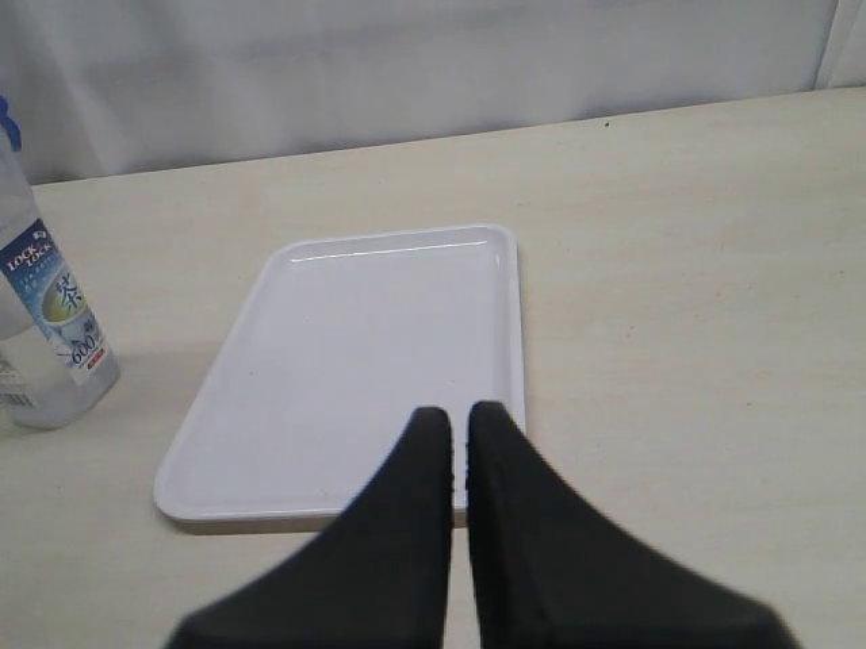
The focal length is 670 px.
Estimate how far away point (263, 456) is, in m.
0.372
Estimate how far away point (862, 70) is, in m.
0.665
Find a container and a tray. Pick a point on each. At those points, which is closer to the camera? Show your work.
Container: at (41, 325), depth ≈ 38.1 cm
Tray: at (366, 352), depth ≈ 43.4 cm
Comparison: 38.1 < 43.4
Closer: container
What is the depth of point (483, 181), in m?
0.616
